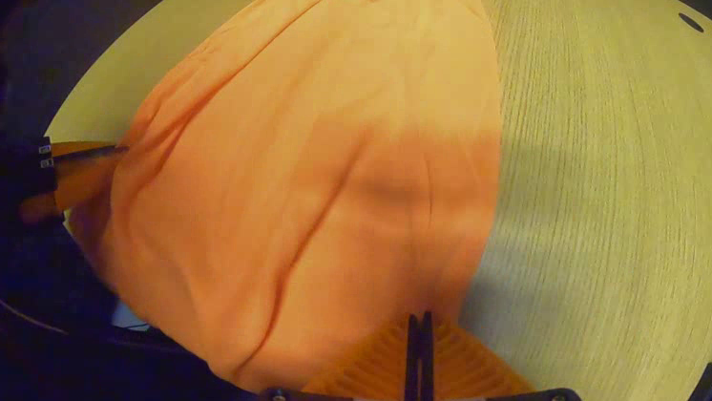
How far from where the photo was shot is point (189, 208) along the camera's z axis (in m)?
0.174

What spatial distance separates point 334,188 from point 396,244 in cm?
4.6

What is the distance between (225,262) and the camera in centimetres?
15.7

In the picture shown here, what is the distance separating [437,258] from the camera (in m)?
0.137

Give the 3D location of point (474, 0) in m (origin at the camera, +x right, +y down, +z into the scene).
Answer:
(0.097, -0.209, 0.208)

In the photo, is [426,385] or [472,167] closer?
[426,385]

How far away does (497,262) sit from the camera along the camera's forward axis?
0.130 metres

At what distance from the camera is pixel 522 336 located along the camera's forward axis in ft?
0.376

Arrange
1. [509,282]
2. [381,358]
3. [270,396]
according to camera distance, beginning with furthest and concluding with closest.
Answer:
[509,282] > [381,358] > [270,396]

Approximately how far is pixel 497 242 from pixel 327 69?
16.5 cm

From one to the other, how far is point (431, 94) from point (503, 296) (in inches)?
5.30

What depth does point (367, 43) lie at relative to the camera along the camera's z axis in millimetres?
198

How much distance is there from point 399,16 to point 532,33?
111 millimetres

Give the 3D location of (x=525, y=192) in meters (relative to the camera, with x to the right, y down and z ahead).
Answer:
(0.086, -0.004, 0.139)

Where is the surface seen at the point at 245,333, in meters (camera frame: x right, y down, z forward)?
(-0.062, 0.078, 0.141)

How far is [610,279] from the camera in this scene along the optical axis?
11.2 cm

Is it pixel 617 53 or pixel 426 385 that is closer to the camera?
pixel 426 385

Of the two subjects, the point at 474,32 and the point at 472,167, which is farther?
the point at 474,32

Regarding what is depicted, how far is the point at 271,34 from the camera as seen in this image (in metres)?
0.224

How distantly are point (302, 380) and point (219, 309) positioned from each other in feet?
0.198

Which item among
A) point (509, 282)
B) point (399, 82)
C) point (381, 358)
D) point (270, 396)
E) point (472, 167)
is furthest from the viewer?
point (399, 82)

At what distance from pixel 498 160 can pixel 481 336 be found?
103 mm

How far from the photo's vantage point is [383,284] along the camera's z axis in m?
0.139
